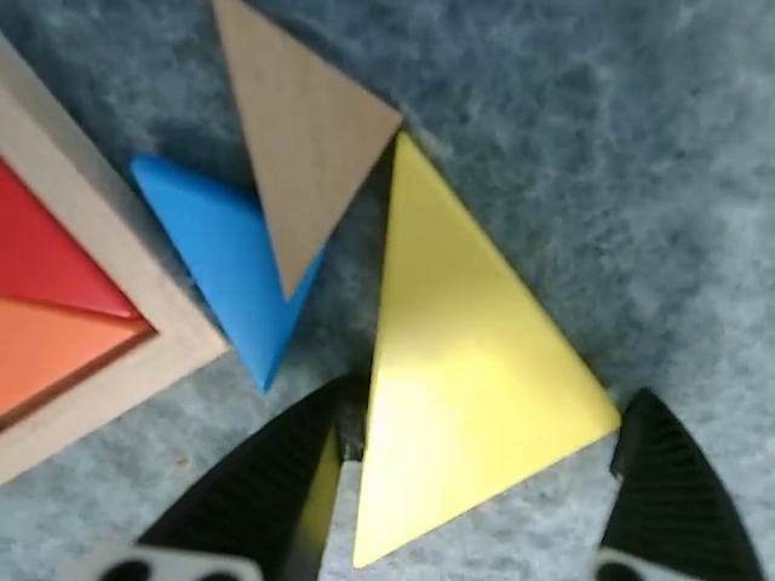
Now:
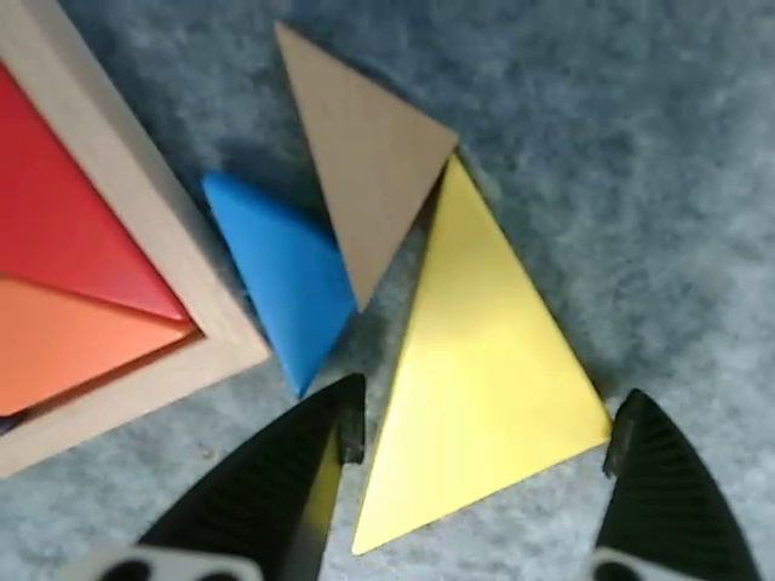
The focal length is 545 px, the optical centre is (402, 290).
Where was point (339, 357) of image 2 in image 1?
[306, 346]
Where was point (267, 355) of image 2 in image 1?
[224, 348]
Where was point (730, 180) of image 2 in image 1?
[708, 110]
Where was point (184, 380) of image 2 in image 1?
[144, 382]
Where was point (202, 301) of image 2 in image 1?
[149, 295]
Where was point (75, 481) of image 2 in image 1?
[56, 497]
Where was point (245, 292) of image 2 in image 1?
[191, 280]
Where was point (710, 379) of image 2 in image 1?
[713, 337]
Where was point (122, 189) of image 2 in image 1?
[50, 181]
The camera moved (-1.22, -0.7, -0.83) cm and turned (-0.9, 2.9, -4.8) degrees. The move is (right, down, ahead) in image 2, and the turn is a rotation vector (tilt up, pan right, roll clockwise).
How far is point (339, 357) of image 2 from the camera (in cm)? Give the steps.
Same point in image 1: (306, 346)
Lens distortion: small
With the camera's turn undone = (306, 346) rotated by (0.9, -2.9, 4.8) degrees = (273, 328)
Shift in x = 273 − 339 = -66 px
Pixels from centre = 273 − 402 = -129 px
Depth = (focal length × move right − pixels from centre × move ahead) ÷ shift = (545 × (-1.22) − (-129) × (-0.83)) ÷ (-66) = (-664.9 − 107.07) ÷ (-66) = -771.97 ÷ (-66) = 11.7 cm
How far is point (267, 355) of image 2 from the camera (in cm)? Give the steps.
Same point in image 1: (224, 348)
Lens distortion: small
With the camera's turn undone = (224, 348) rotated by (0.9, -2.9, 4.8) degrees = (189, 324)
Shift in x = 189 − 267 = -78 px
Pixels from centre = 189 − 402 = -213 px
Depth = (focal length × move right − pixels from centre × move ahead) ÷ shift = (545 × (-1.22) − (-213) × (-0.83)) ÷ (-78) = (-664.9 − 176.79) ÷ (-78) = -841.69 ÷ (-78) = 10.8 cm
